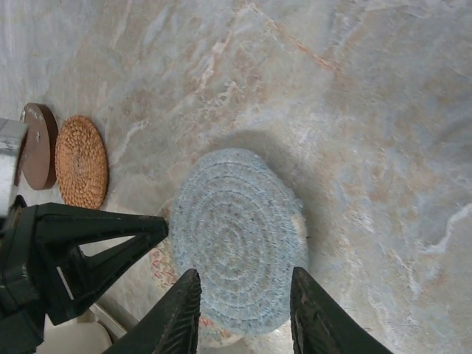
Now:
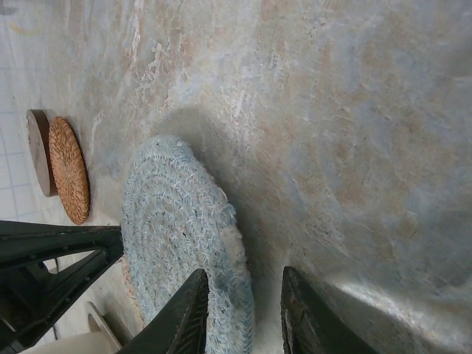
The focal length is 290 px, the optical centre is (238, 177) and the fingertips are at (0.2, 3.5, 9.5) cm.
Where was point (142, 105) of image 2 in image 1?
[203, 122]
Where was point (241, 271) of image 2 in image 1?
[305, 242]
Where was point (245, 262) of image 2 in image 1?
[306, 237]
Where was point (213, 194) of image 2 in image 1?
[286, 191]
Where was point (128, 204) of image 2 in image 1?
[184, 198]
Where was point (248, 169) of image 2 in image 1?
[305, 177]
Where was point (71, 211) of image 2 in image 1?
[77, 204]
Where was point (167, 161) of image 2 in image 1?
[243, 167]
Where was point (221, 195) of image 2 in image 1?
[291, 192]
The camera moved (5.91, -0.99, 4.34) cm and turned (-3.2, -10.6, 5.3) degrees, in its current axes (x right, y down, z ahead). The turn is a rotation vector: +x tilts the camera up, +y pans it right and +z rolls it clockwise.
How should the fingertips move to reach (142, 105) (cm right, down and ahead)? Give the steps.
In image 1: (203, 122)
Lens distortion: small
Without the rotation = (203, 122) rotated by (3.2, 10.6, -5.3) degrees = (251, 106)
Disparity in x = 251 - 142 = 109 px
Pixels from centre = 251 - 238 = 13 px
Depth = (focal length * move right - pixels from centre * move ahead) / disparity = (290 * 5.91 - 13 * 4.34) / 109 = (1713.9 - 56.42) / 109 = 1657.48 / 109 = 15.2 cm
Right of the camera = (x - centre x) * depth / focal length = (142 - 238) * 15.2 / 290 = -5.0 cm
Down from the camera = (y - centre y) * depth / focal length = (105 - 177) * 15.2 / 290 = -3.8 cm
From the fingertips = (right, down, depth) - fingertips = (-5.0, -3.8, 15.2) - (0.2, 3.5, 9.5) = (-5.2, -7.3, 5.7) cm
Between the fingers? no
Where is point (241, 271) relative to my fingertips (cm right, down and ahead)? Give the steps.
In image 1: (305, 242)
Lens distortion: small
Without the rotation = (305, 242) rotated by (3.2, 10.6, -5.3) degrees = (369, 219)
Disparity in x = 369 - 241 = 128 px
Pixels from centre = 369 - 238 = 131 px
Depth = (focal length * move right - pixels from centre * move ahead) / disparity = (290 * 5.91 - 131 * 4.34) / 128 = (1713.9 - 568.54) / 128 = 1145.36 / 128 = 8.9 cm
Right of the camera = (x - centre x) * depth / focal length = (241 - 238) * 8.9 / 290 = 0.1 cm
Down from the camera = (y - centre y) * depth / focal length = (271 - 177) * 8.9 / 290 = 2.9 cm
From the fingertips = (right, down, depth) - fingertips = (0.1, 2.9, 8.9) - (0.2, 3.5, 9.5) = (-0.1, -0.6, -0.6) cm
Between the fingers? yes
